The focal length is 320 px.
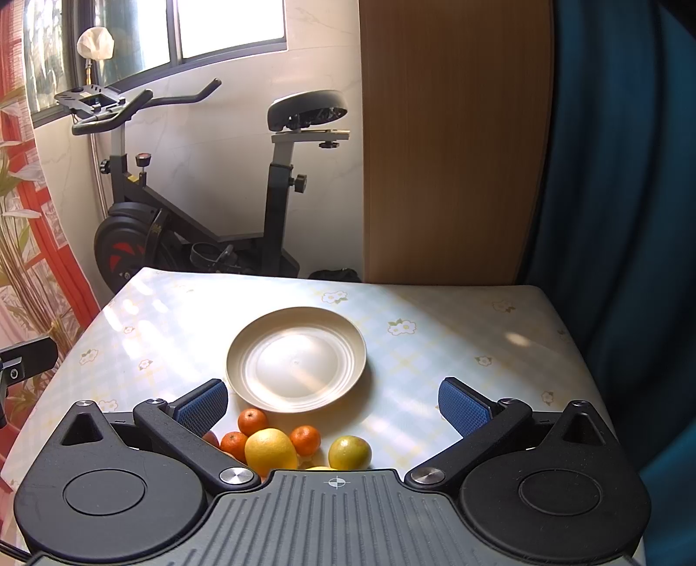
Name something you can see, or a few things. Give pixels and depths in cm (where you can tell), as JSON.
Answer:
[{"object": "table", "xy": [435, 348], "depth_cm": 47.1}, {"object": "wooden panel", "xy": [448, 153], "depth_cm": 46.2}, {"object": "exercise bike", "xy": [171, 213], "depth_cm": 94.9}, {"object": "blue curtain", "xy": [618, 174]}, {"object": "cream plate", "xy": [261, 388], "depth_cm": 43.0}, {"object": "large yellow lemon", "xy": [270, 451], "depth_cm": 30.7}]

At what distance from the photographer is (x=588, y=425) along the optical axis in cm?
6.7

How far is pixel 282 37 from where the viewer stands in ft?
2.965

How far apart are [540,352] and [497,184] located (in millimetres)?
290

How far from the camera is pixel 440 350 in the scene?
468mm

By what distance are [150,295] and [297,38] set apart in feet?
2.998

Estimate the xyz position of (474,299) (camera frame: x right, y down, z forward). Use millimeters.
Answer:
(258, -11, 557)

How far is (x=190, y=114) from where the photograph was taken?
0.987m

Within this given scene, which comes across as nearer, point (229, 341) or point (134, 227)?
point (229, 341)

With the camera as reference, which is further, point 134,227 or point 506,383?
point 134,227

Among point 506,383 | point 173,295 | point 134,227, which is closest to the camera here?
point 506,383

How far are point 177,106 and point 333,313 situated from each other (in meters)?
1.070

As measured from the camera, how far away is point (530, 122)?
399mm

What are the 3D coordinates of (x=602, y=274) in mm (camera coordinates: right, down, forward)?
(454, -51, 408)

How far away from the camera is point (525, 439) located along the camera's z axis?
77 millimetres

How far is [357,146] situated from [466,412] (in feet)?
3.619

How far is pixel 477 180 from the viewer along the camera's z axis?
483mm

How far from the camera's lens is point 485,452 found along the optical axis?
6.4 centimetres
